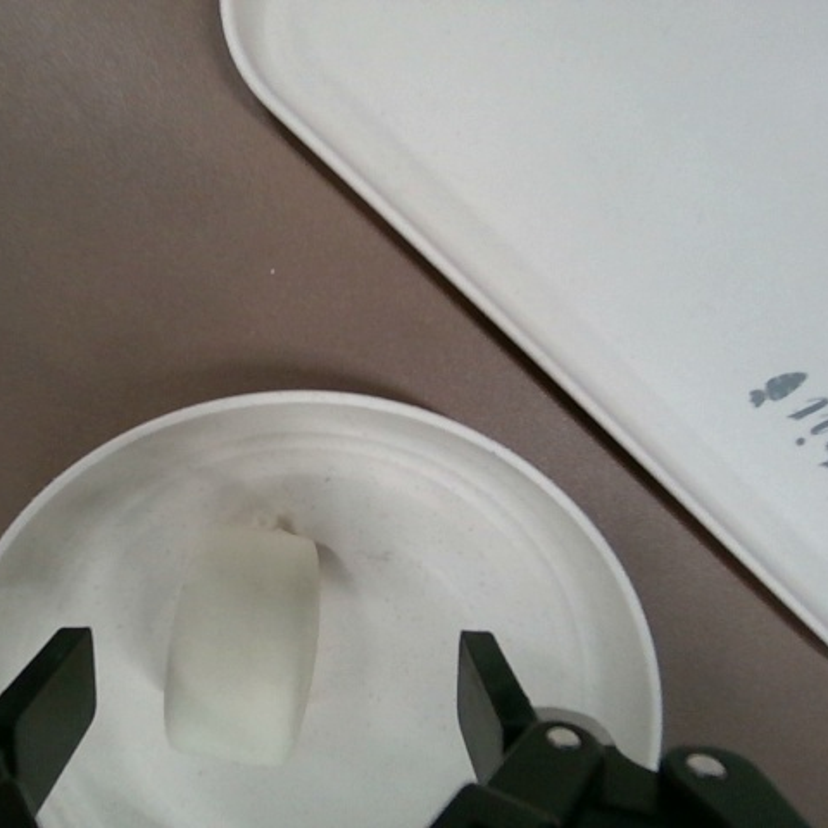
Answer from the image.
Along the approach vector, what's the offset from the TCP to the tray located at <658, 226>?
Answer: 2.6 centimeters
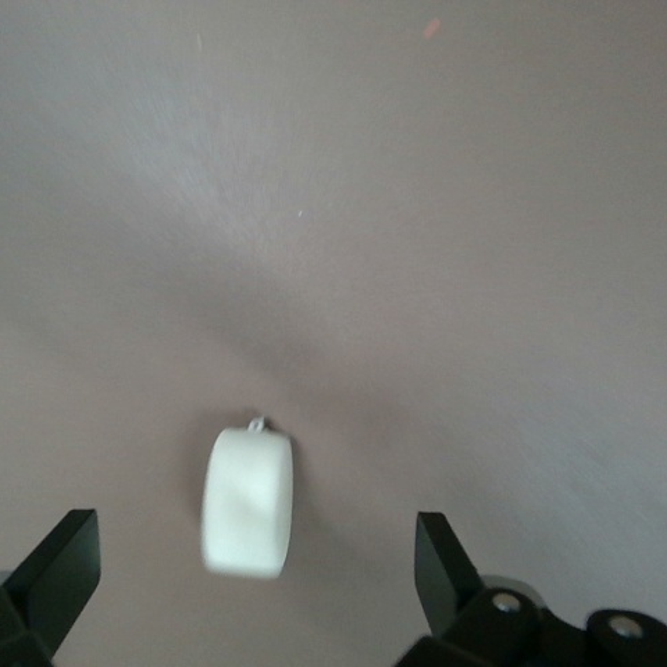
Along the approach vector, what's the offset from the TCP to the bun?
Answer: 6.3 centimeters
